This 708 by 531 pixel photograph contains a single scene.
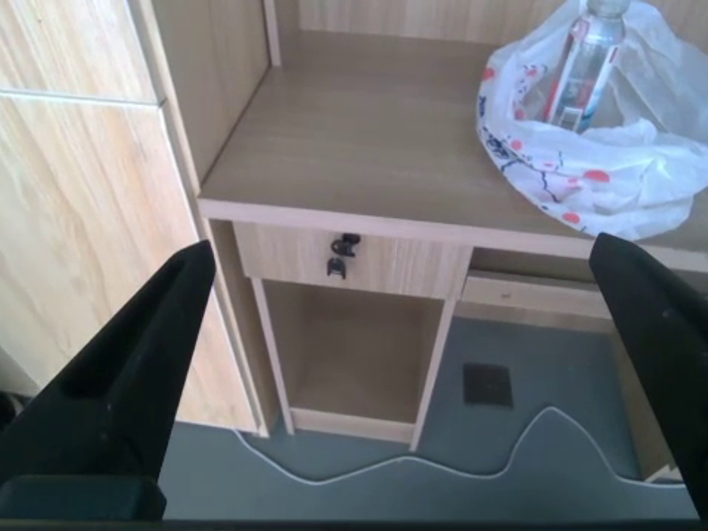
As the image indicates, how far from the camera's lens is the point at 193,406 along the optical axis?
0.895 meters

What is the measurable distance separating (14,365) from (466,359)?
91.8 centimetres

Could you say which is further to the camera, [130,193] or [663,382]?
[130,193]

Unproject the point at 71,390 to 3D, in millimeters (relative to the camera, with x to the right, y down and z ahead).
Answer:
(-48, 21, 82)

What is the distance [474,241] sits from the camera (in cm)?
51.9

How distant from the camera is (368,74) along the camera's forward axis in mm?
714

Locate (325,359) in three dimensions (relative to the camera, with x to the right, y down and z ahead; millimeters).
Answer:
(-58, 196, 1002)

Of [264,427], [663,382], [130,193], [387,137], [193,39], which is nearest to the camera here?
[663,382]

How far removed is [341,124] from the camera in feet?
2.065

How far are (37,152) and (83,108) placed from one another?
0.093m

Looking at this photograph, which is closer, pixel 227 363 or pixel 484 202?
pixel 484 202

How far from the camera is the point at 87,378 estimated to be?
85 mm

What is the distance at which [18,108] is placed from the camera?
0.480 metres

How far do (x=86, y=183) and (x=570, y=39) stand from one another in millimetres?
541

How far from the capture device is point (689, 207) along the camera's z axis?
0.513 meters

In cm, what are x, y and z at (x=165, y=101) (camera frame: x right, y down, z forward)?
(-17.8, -15.5, 46.3)

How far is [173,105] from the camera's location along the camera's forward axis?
473mm

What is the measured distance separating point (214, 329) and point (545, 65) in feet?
1.821

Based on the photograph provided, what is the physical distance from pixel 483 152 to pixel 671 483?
0.846 metres

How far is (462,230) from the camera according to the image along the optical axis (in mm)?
514

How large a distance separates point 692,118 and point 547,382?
0.698 metres

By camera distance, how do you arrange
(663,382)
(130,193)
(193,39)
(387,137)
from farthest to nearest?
(387,137) → (130,193) → (193,39) → (663,382)

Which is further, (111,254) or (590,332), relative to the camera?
(590,332)
